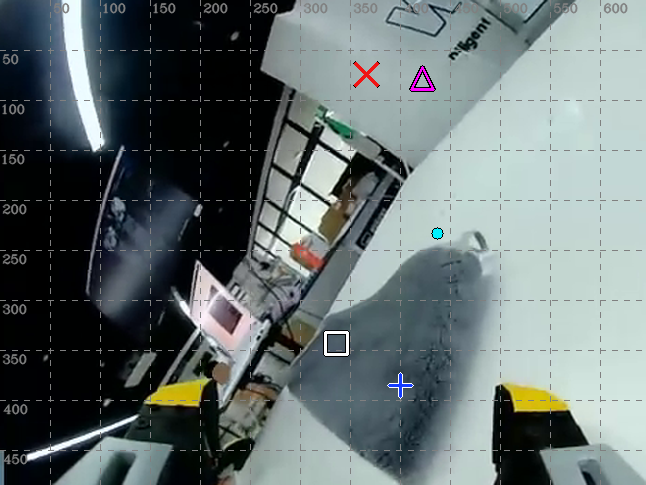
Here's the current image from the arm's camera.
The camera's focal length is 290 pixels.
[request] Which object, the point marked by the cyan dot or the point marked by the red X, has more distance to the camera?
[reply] The point marked by the red X.
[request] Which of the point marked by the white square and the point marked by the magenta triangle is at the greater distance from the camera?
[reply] The point marked by the magenta triangle.
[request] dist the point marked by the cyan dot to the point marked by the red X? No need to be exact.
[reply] 2421 mm.
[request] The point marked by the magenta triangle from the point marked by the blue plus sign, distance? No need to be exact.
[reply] 2534 mm.
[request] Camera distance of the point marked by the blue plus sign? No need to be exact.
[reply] 172 mm.
